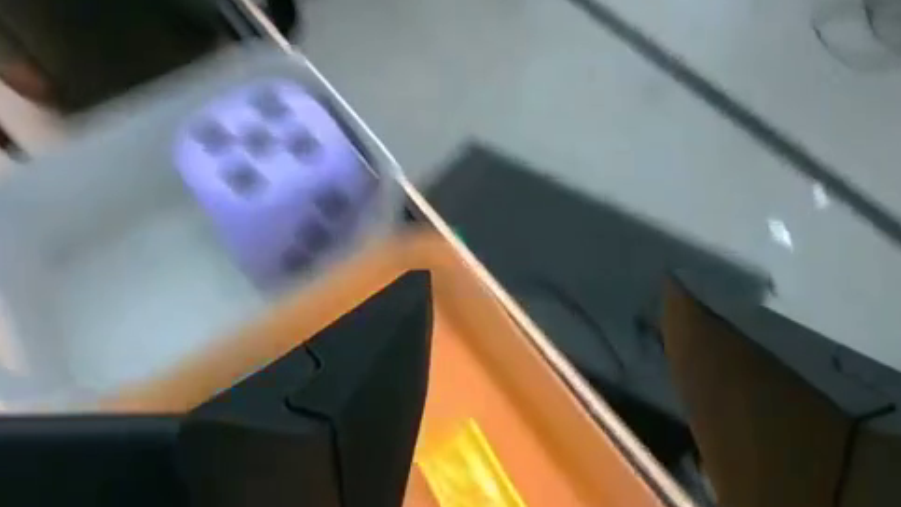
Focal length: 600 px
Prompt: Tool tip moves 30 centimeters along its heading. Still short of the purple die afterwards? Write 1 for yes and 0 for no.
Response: 0

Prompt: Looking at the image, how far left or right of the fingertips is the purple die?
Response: left 11.4 centimeters

